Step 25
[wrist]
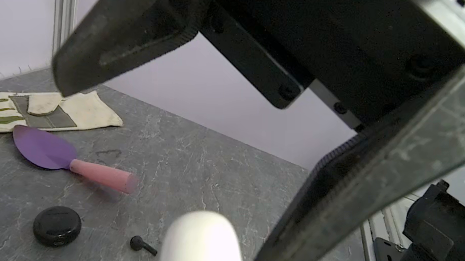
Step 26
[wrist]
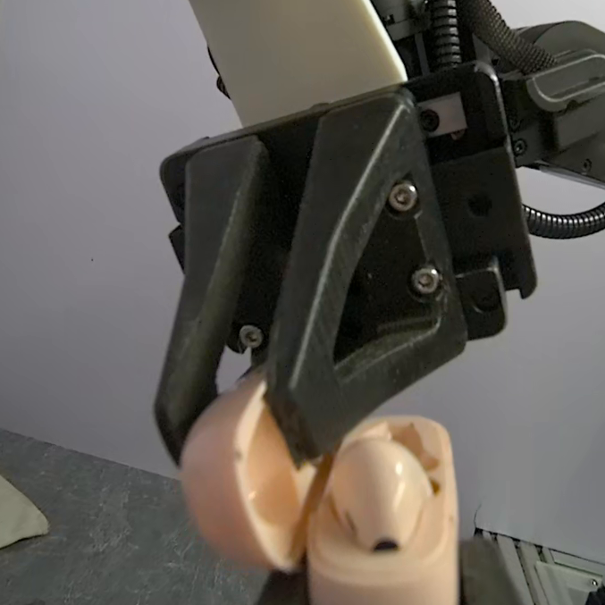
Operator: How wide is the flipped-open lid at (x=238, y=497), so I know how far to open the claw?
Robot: Looks like 1.5 centimetres.
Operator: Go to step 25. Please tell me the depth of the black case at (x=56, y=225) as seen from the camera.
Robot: 36.9 centimetres or so.
